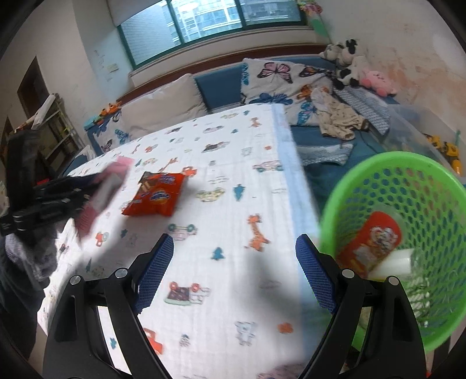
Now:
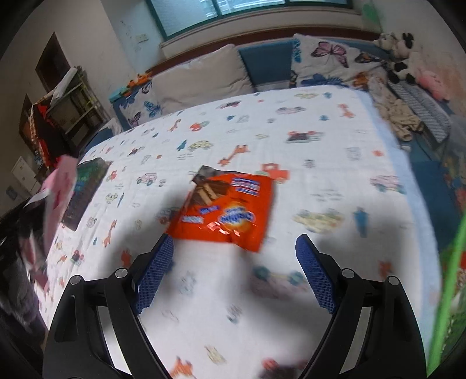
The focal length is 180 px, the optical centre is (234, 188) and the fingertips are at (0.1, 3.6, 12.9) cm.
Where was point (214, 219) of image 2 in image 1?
[147, 199]
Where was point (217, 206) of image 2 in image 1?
[149, 192]
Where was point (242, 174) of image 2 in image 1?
[165, 173]
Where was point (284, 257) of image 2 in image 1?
[185, 217]
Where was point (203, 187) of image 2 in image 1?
[144, 183]
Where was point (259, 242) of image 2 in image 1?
[172, 210]
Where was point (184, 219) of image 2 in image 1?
[132, 202]
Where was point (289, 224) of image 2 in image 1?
[191, 199]
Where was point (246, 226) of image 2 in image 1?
[164, 201]
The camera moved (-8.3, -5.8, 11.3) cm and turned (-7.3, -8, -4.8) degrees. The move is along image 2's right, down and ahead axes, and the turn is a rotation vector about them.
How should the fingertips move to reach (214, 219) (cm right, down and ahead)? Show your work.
Match in image 1: (147, 199)
Lens distortion: small
With the camera's turn undone = (147, 199) rotated by (7.3, 8, 4.8) degrees = (176, 170)
Parallax in y = 170 − 219 = -49 px
Pixels from centre = 170 − 188 = -18 px
Depth = (focal length × move down − pixels from centre × move ahead) ÷ parallax = (180 × (-5.8) − (-18) × 11.3) ÷ (-49) = (-1044 − (-203.4)) ÷ (-49) = -840.6 ÷ (-49) = 17.2 cm
Right of the camera = (x − centre x) × depth ÷ focal length = (214 − 234) × 17.2 ÷ 180 = -1.9 cm
Down from the camera = (y − centre y) × depth ÷ focal length = (219 − 188) × 17.2 ÷ 180 = 3.0 cm
Offset = (right, down, depth) − fingertips = (-1.9, 3.0, 17.2) − (0.1, 3.6, 12.9) = (-2.0, -0.6, 4.3) cm
If I closed now, would that point be between the fingertips? no
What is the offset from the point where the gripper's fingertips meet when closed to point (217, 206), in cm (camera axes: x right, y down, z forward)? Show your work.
Match in image 1: (149, 192)
Lens distortion: small
With the camera's turn undone = (149, 192) rotated by (7.3, 8, 4.8) degrees = (178, 164)
Parallax in y = 164 − 206 = -42 px
Pixels from centre = 164 − 188 = -24 px
Depth = (focal length × move down − pixels from centre × move ahead) ÷ parallax = (180 × (-5.8) − (-24) × 11.3) ÷ (-42) = (-1044 − (-271.2)) ÷ (-42) = -772.8 ÷ (-42) = 18.4 cm
Right of the camera = (x − centre x) × depth ÷ focal length = (217 − 234) × 18.4 ÷ 180 = -1.7 cm
Down from the camera = (y − centre y) × depth ÷ focal length = (206 − 188) × 18.4 ÷ 180 = 1.8 cm
Offset = (right, down, depth) − fingertips = (-1.7, 1.8, 18.4) − (0.1, 3.6, 12.9) = (-1.8, -1.8, 5.5) cm
If I closed now, would that point be between the fingertips? no
